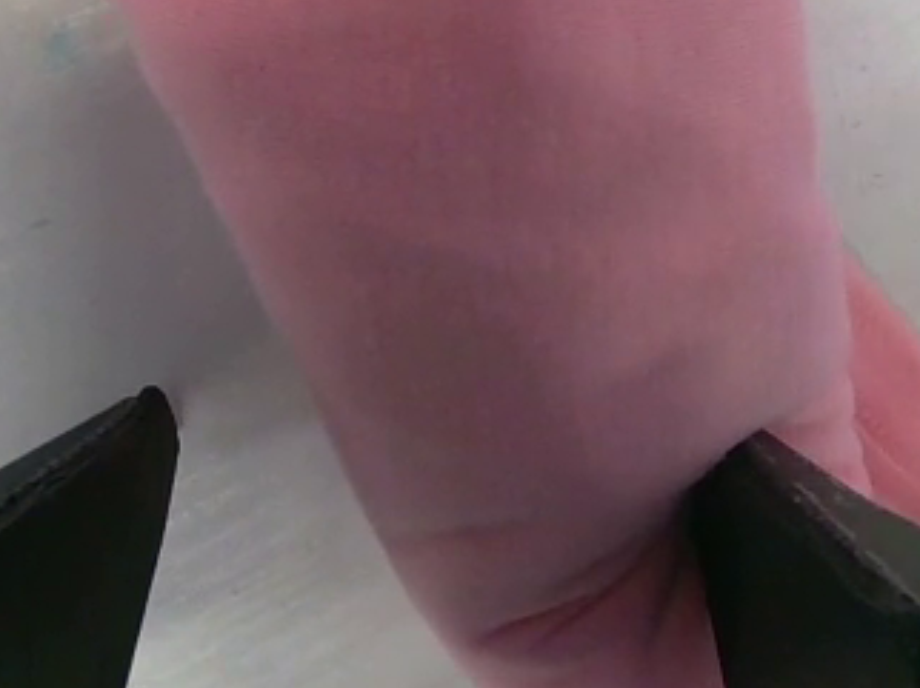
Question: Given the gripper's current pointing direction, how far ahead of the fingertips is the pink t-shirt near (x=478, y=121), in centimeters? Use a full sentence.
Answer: In the gripper's forward direction, the gap from the tips to the pink t-shirt near (x=478, y=121) measures 1.2 cm.

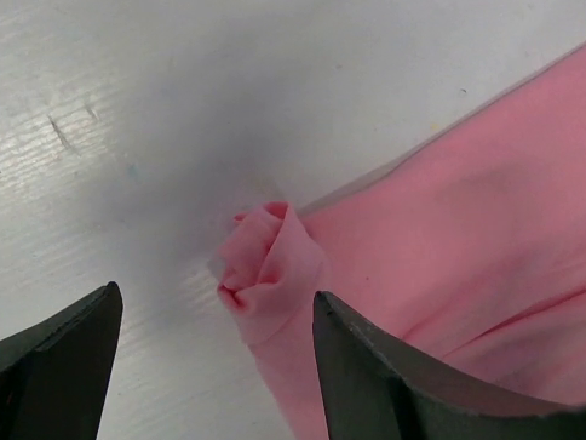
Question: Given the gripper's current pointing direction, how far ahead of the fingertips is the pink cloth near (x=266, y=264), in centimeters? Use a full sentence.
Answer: In the gripper's forward direction, the gap from the tips to the pink cloth near (x=266, y=264) measures 5.0 cm.

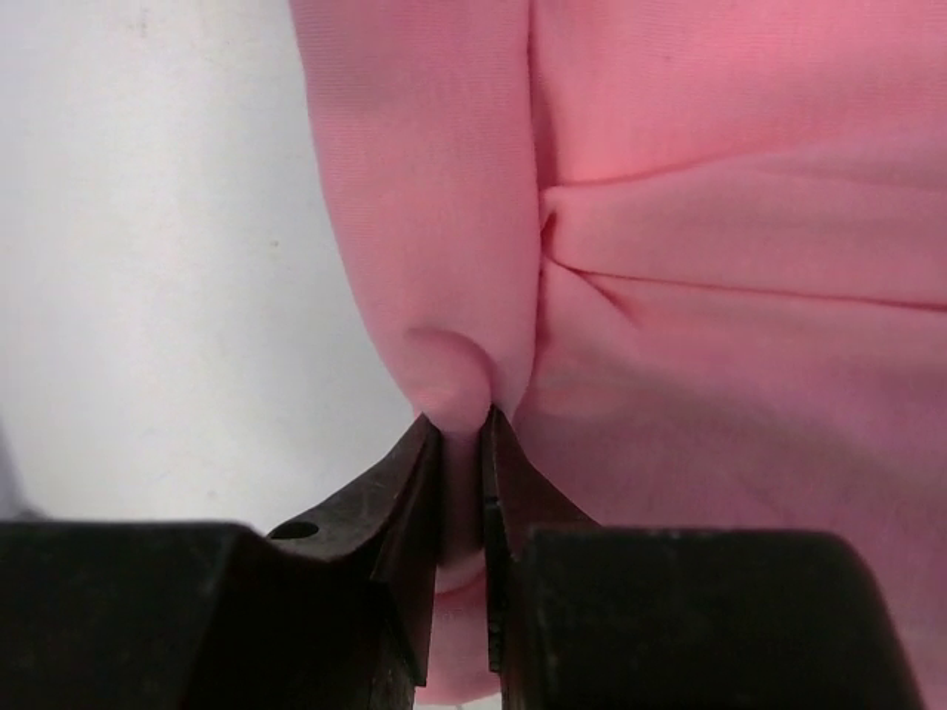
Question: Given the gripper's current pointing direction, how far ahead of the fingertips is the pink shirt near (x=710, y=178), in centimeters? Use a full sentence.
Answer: In the gripper's forward direction, the gap from the tips to the pink shirt near (x=710, y=178) measures 0.9 cm.

